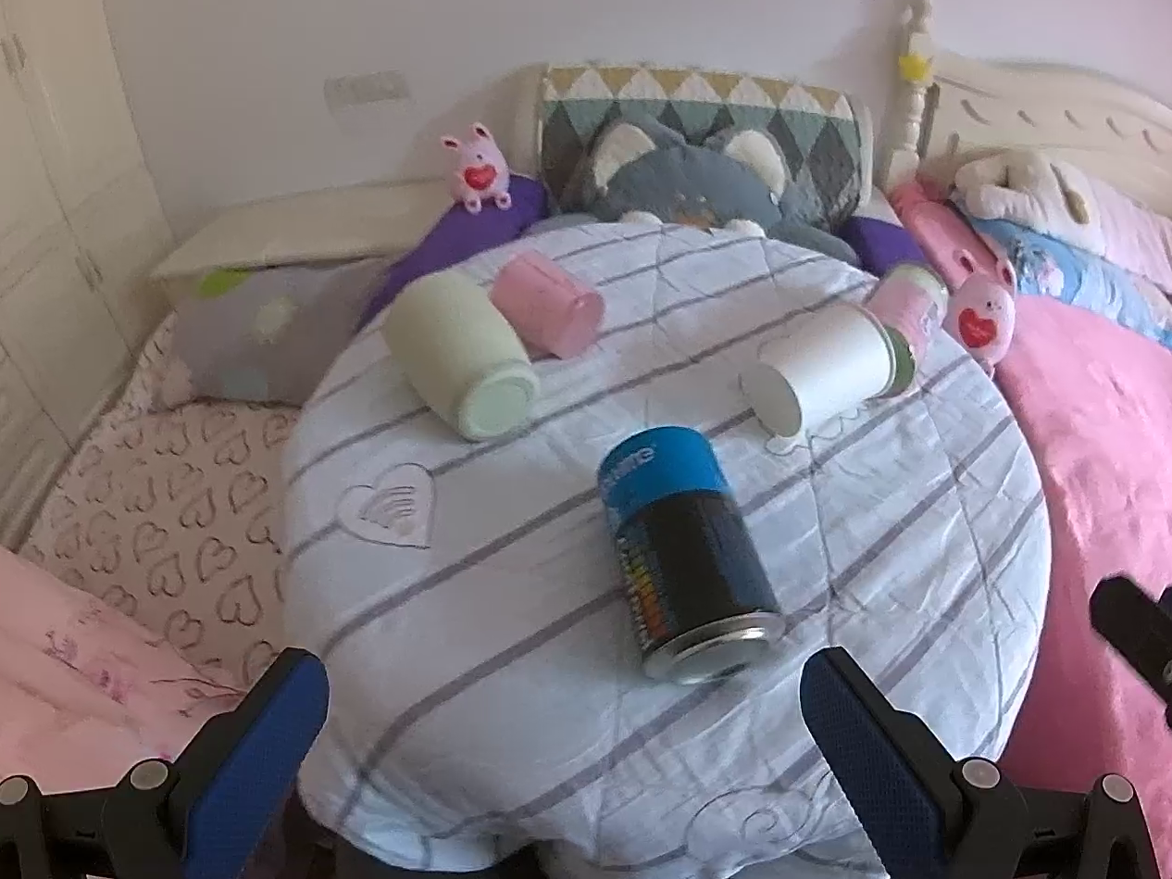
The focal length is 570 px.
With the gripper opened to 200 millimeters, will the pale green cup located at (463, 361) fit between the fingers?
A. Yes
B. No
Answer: A
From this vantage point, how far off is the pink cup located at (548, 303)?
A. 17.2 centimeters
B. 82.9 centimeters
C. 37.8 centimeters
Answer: C
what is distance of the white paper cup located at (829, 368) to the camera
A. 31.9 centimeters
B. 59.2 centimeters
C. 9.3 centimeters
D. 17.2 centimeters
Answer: A
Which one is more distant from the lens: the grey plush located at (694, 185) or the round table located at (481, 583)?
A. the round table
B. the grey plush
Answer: B
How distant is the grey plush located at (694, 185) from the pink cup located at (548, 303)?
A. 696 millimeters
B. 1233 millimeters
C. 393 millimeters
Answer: A
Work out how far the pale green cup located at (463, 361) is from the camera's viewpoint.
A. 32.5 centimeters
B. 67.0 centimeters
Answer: A
